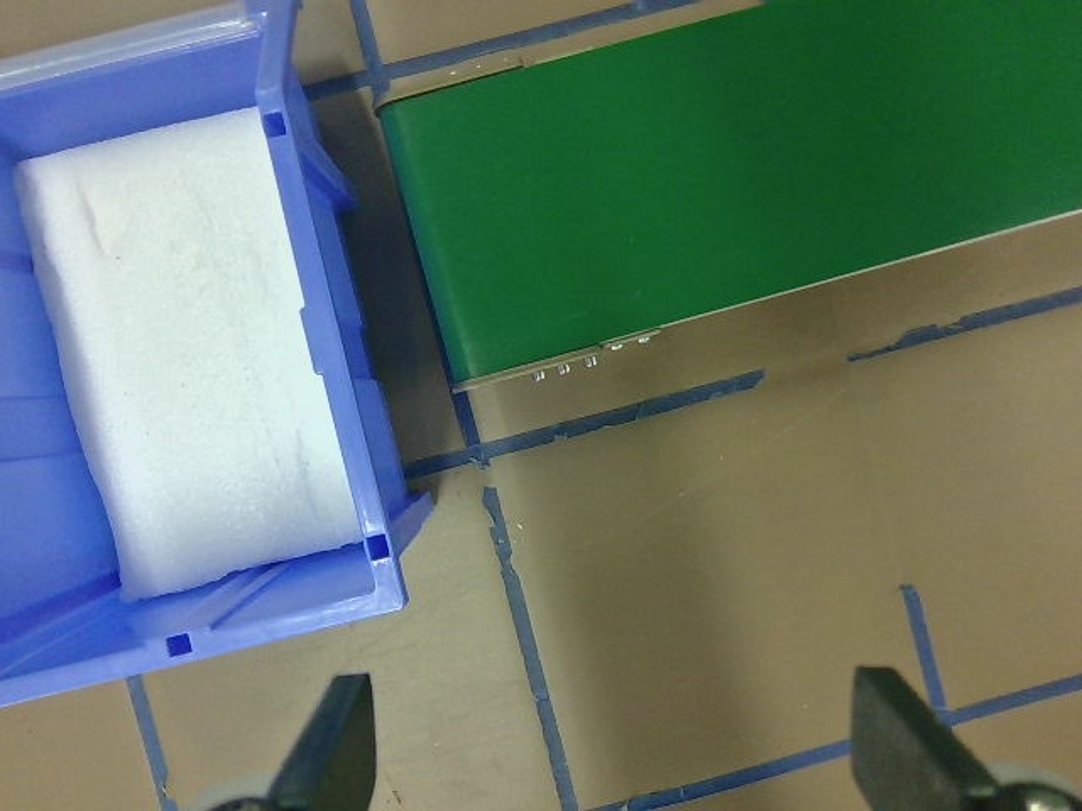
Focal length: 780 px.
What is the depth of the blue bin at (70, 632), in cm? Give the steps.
True size ≈ 31.4 cm
Opposite edges: (83, 43), (226, 652)
Size in the image = √((226 - 83)² + (652 - 43)²) = 626 px
Depth = focal length · true size / size in the image = 780 · 31.4 / 626 = 39.1 cm
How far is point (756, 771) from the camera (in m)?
0.494
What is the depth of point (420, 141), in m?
0.414
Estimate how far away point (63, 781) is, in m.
0.485
